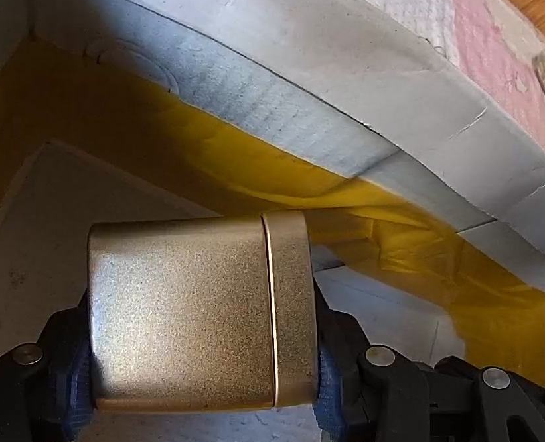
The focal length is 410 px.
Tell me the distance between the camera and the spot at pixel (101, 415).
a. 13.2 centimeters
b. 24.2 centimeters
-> a
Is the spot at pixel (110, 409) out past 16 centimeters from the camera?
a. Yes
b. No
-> b
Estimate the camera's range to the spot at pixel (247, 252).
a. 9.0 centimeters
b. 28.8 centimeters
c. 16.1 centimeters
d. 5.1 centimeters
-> a
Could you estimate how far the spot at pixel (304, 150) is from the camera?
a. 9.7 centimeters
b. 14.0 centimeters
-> a
